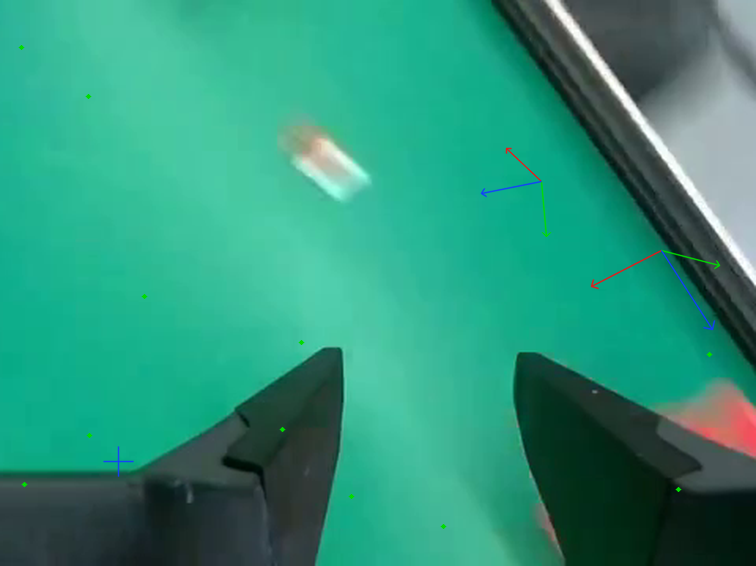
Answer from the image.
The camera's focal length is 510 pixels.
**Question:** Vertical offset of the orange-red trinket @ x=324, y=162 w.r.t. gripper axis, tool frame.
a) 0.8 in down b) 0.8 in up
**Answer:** b

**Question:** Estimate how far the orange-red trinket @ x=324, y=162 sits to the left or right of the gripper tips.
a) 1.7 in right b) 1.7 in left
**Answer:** b

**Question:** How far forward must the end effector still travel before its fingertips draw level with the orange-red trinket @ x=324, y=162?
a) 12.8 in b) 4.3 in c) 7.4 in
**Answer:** c

